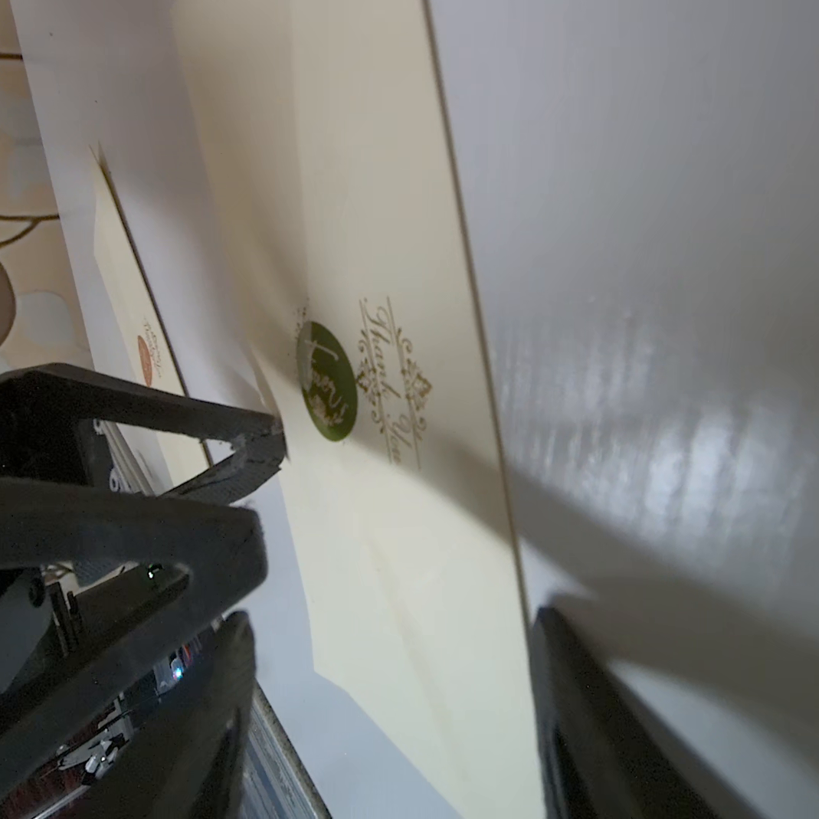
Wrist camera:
Which way is the round green sticker, left or right of the gripper jaws?
With respect to the fingers, the round green sticker is located on the left.
Gripper-frame vertical error to the round green sticker?
To bring the jaws onto the round green sticker vertically in the wrist view, the gripper should travel 2.1cm up.
Report the depth value at the round green sticker.
The distance from the camera to the round green sticker is 14.0cm.
